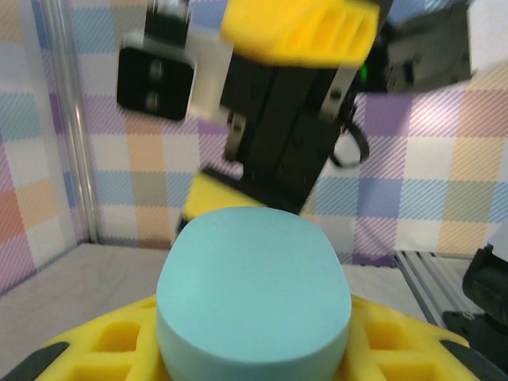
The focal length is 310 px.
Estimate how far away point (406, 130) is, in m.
0.620
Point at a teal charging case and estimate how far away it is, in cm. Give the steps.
Location: (255, 298)
Edge pixels: (156, 294), (349, 294)
Size in pixels = 349 - 156 = 193 px
Physical size ≈ 3.7 cm
Depth = focal length * physical size / size in pixels = 310 * 3.7 / 193 = 5.9 cm
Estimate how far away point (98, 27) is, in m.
0.662
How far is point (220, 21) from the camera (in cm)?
61.7
